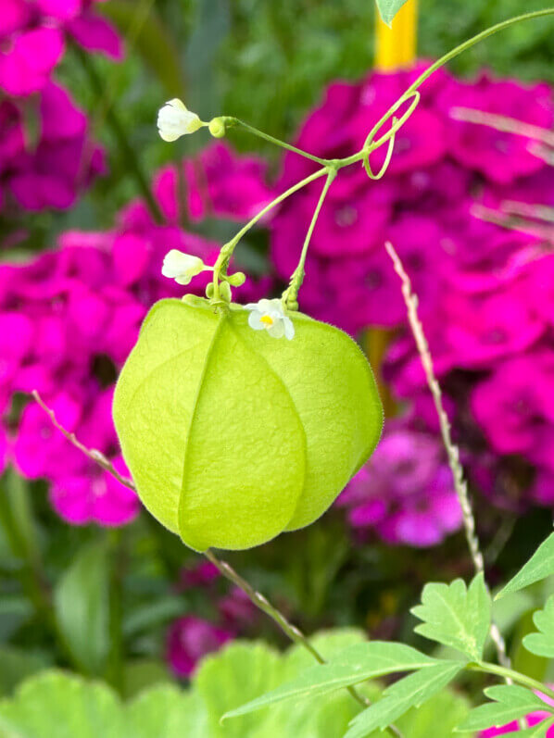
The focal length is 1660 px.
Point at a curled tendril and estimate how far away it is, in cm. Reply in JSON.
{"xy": [389, 132], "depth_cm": 19.0}
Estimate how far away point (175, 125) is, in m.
0.189
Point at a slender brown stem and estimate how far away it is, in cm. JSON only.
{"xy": [445, 434], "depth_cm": 24.4}
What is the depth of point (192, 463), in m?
0.190
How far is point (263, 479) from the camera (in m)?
0.190
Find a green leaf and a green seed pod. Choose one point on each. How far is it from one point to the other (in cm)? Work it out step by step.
Green leaf: pixel (344, 672), depth: about 19.7 cm
Green seed pod: pixel (241, 421), depth: about 18.8 cm
Gap in the image plane: about 3.2 cm
Depth gap = 19.7 - 18.8 = 0.9 cm
Straight-line distance = sqrt(gap in the image plane^2 + depth gap^2) = sqrt(3.2^2 + 0.9^2) = 3.3 cm
